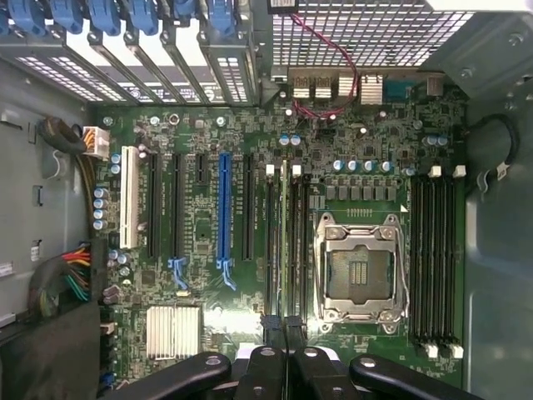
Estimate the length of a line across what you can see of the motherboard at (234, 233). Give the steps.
Actual size ≈ 31.8 cm
Endpoints: (97, 232), (463, 236)
Size in the image = √((463 - 97)² + (236 - 232)²) = 366 px
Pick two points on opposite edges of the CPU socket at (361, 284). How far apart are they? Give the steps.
Actual size ≈ 8.3 cm
Endpoints: (361, 225), (361, 322)
Size in the image = 322 - 225 = 97 px
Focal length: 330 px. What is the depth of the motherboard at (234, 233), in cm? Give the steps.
Depth = focal length × actual size / size in the image = 330 × 31.8 / 366 = 28.7 cm
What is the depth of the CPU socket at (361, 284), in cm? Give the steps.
Depth = focal length × actual size / size in the image = 330 × 8.3 / 97 = 28.2 cm
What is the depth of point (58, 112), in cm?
24.8
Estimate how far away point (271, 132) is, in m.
0.286
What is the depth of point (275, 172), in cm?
28.3
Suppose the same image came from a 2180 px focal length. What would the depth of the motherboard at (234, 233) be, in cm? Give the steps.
Depth = focal length × actual size / size in the image = 2180 × 31.8 / 366 = 189.4 cm
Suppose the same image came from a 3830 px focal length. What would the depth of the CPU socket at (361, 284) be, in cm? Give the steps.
Depth = focal length × actual size / size in the image = 3830 × 8.3 / 97 = 327.7 cm
